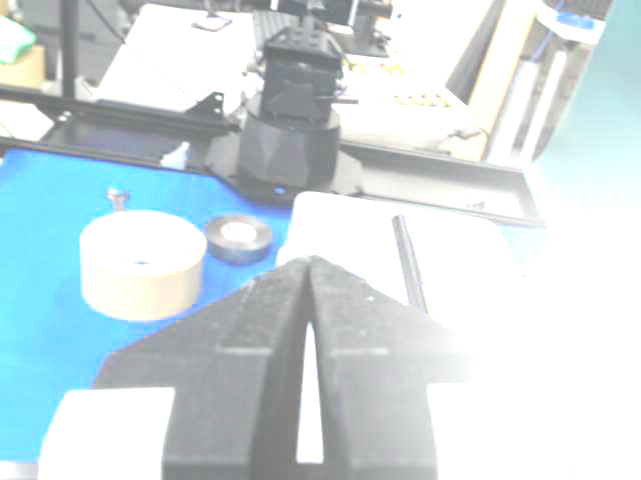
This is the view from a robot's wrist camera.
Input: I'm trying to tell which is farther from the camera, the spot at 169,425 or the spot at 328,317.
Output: The spot at 328,317
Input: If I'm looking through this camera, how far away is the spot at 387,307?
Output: 109 millimetres
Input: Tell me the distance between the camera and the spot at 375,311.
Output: 107 millimetres
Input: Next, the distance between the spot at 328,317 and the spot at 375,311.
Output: 8 millimetres
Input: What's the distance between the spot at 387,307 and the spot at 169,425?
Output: 48 millimetres
